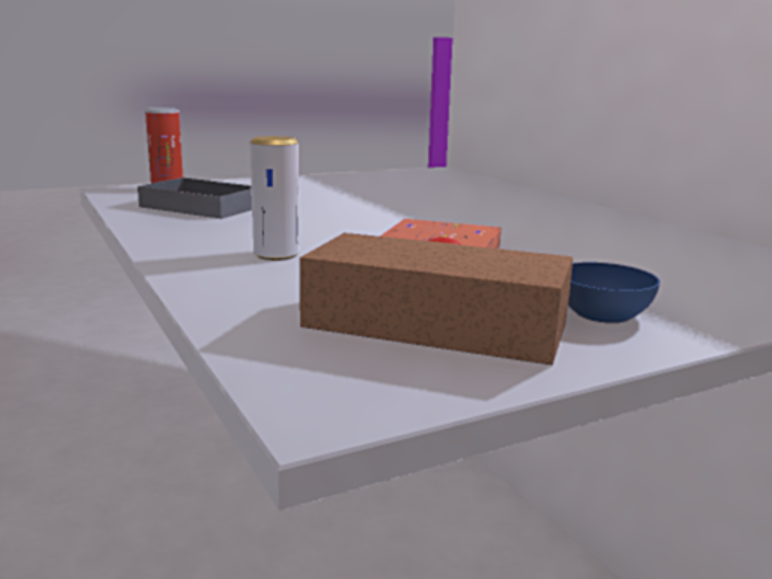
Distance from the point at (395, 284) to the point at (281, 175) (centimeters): 27 centimetres
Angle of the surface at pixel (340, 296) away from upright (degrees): 0 degrees
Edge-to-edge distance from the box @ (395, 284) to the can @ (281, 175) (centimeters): 14 centimetres
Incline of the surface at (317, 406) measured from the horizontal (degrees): 0 degrees
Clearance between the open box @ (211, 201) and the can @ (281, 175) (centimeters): 18 centimetres
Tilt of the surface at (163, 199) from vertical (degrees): 0 degrees
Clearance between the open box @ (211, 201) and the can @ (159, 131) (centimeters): 4 centimetres
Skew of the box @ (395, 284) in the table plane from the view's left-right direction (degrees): 19 degrees
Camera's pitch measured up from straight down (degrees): 72 degrees
